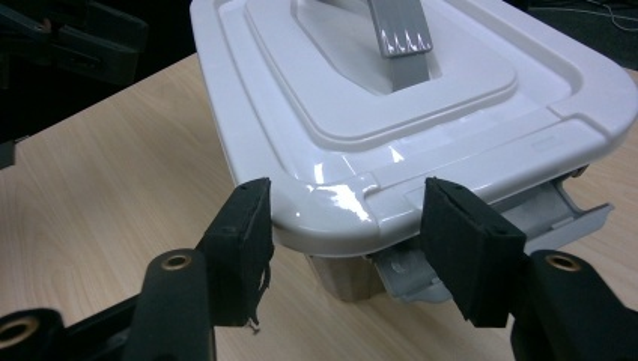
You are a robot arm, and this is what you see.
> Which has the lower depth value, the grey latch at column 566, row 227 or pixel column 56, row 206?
the grey latch at column 566, row 227
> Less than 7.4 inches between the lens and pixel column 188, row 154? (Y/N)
N
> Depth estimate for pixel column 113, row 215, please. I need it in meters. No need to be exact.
0.29 meters
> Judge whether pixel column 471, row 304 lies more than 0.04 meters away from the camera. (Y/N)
Y
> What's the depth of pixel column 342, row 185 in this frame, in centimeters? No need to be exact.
12 centimeters
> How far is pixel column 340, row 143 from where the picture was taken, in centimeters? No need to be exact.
13 centimeters
